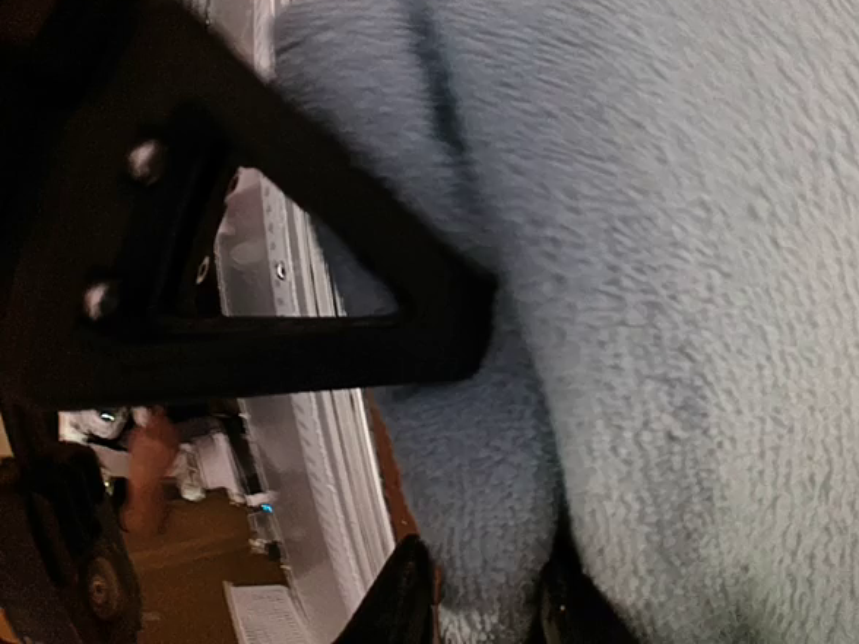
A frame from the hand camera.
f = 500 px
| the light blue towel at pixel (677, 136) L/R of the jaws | Right |
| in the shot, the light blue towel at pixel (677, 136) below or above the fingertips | Above |
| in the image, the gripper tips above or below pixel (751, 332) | Below |
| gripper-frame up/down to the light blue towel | 8.1 cm up |
